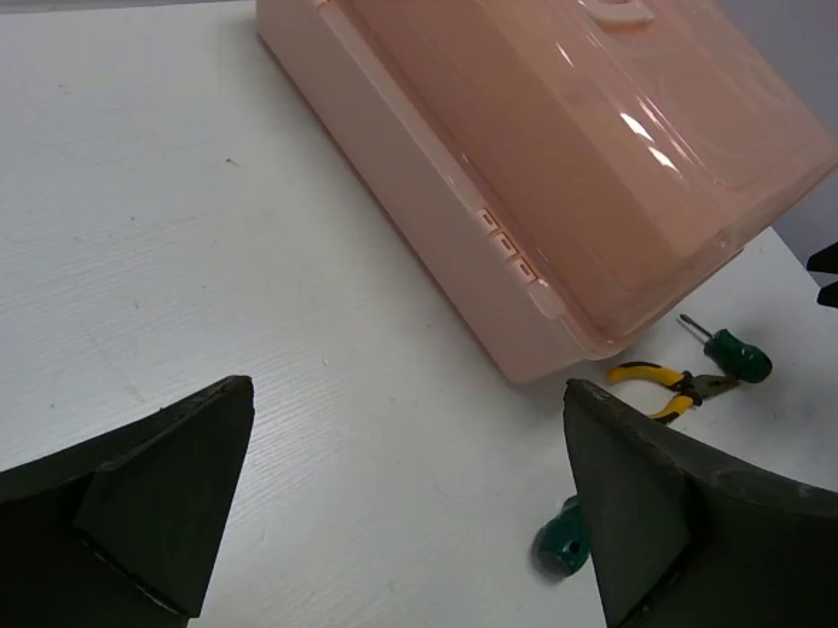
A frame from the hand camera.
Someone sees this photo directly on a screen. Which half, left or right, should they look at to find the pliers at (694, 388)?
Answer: right
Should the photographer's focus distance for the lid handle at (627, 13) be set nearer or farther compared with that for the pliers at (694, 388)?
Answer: nearer
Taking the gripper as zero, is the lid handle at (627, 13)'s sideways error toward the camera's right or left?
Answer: right
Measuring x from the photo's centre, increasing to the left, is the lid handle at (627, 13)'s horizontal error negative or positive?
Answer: negative
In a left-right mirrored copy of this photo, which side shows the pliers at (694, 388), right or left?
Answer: left
